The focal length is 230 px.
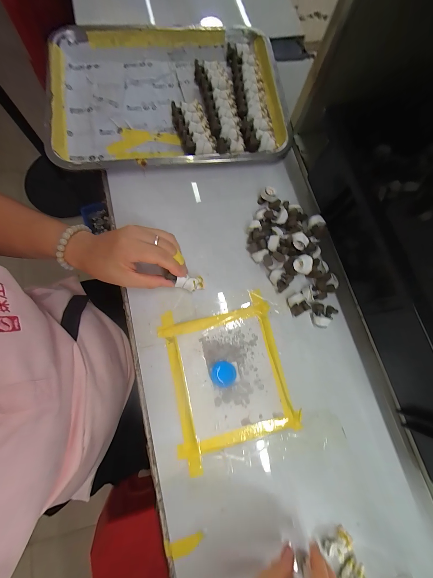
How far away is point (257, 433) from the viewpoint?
0.875 ft

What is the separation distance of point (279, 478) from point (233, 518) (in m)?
0.064

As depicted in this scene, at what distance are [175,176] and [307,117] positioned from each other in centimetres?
20.6

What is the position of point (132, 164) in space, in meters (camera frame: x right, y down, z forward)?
(-0.117, -0.173, 0.316)

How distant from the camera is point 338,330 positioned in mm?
293

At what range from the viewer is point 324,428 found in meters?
0.274

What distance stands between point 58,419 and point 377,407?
14.35 inches

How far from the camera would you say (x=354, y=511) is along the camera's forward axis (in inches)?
10.19

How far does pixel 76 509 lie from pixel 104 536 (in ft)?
2.107

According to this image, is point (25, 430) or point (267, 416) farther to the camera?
point (267, 416)

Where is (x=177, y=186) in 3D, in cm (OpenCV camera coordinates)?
(-5.8, -15.1, 33.6)

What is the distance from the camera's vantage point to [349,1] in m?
0.217

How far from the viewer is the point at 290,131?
35.0 centimetres

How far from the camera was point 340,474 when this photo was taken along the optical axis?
26.5 cm

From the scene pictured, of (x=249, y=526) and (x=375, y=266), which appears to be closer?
(x=249, y=526)

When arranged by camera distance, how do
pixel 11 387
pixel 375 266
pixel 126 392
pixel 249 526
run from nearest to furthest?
pixel 11 387 → pixel 249 526 → pixel 375 266 → pixel 126 392

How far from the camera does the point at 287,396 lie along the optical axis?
0.917 feet

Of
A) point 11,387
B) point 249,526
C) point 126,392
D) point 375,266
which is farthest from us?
point 126,392

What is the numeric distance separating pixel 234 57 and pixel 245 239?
1.033 feet

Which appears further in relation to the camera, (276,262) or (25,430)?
(276,262)

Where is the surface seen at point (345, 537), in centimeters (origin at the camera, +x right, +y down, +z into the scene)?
(13.8, 26.6, 24.4)

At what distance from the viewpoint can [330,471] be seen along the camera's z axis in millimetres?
265

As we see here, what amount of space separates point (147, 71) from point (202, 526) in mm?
624
